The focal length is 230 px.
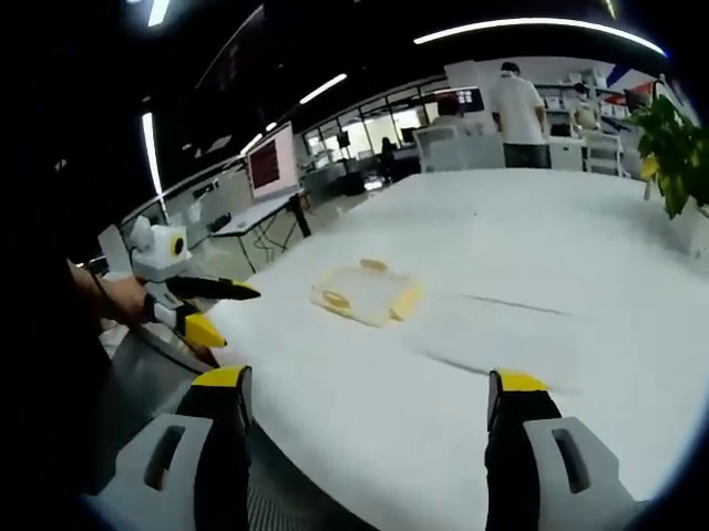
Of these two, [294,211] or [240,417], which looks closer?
[240,417]

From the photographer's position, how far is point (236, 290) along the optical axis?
1.009ft

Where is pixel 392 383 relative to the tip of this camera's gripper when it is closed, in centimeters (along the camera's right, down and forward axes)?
(2.0, 6.6, 10.1)

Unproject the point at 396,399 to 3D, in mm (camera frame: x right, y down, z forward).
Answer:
(33, 131, 209)

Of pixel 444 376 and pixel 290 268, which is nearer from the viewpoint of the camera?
pixel 444 376

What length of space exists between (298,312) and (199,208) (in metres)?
5.769

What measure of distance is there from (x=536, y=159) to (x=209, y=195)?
6.137 m

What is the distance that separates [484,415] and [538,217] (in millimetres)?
459

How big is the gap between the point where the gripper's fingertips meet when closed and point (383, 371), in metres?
0.133

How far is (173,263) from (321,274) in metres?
0.306

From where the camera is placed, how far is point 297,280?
505 millimetres

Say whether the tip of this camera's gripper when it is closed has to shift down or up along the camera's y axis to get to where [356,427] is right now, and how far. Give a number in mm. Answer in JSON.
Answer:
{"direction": "down", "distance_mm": 100}

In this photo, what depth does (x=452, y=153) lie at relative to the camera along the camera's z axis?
1254 mm

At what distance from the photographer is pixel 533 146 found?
161.9 centimetres

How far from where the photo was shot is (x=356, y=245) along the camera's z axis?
1.877 ft

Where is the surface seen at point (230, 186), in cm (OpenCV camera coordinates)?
(-317.2, -200.0, 474.6)

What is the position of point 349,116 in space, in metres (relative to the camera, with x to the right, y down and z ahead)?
(-0.332, -3.644, 4.741)

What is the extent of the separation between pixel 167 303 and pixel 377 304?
28.2cm

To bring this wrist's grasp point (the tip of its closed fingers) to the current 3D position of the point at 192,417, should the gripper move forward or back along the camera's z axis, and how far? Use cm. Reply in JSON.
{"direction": "back", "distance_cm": 7.3}

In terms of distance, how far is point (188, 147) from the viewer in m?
3.641

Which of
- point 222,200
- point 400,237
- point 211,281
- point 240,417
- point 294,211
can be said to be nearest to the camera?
point 240,417

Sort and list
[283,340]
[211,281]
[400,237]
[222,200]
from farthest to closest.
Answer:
[222,200] > [400,237] > [283,340] > [211,281]

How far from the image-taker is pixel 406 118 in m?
4.493

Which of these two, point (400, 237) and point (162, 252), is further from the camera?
point (400, 237)

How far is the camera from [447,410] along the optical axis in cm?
18.1

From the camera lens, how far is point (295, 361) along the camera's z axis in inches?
11.74

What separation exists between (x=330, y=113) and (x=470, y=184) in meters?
5.503
